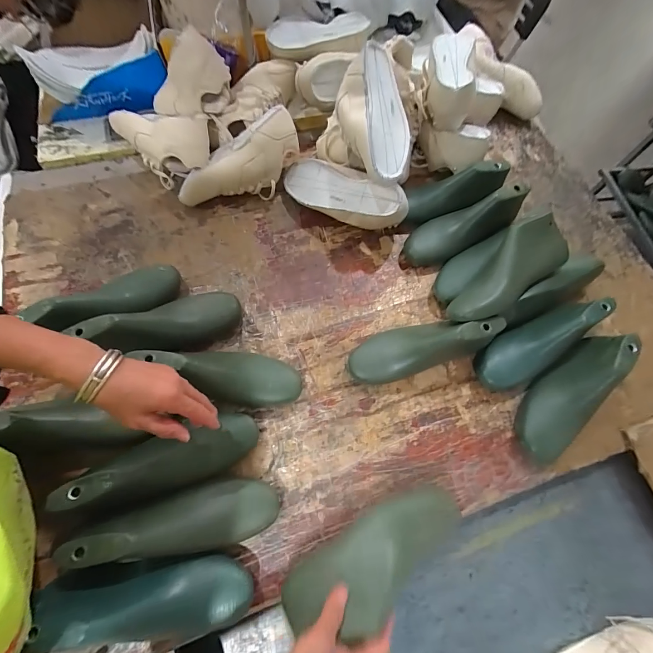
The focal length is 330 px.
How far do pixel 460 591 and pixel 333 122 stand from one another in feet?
2.67

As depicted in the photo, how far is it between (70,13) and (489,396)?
1221 mm

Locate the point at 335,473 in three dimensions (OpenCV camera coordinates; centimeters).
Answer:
(1.4, 22.5, 49.6)

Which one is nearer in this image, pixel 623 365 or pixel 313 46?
pixel 623 365

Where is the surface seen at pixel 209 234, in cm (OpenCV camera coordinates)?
(-22.8, -17.9, 63.6)

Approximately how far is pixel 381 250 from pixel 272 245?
0.21 meters

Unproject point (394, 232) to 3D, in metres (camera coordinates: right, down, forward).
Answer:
(0.139, -0.191, 0.664)

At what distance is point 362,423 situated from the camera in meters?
0.53

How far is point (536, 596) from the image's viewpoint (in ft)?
1.58

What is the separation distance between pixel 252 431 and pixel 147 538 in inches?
6.66

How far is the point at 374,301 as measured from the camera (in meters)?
0.60

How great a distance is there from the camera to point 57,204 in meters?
0.64

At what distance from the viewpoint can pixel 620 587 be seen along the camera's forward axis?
1.625 feet

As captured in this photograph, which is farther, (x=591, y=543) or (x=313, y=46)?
(x=313, y=46)

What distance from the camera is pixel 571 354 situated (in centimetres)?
55.5

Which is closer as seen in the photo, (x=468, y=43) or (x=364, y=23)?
(x=468, y=43)

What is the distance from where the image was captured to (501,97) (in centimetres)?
68.9

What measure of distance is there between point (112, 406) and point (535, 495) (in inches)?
24.56

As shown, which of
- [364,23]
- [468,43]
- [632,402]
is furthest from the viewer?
[364,23]

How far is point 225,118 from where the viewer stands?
0.65m

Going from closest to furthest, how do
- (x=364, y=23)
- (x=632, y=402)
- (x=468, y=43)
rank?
(x=632, y=402)
(x=468, y=43)
(x=364, y=23)

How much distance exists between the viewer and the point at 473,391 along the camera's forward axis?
555 millimetres

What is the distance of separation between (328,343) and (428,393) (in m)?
0.19
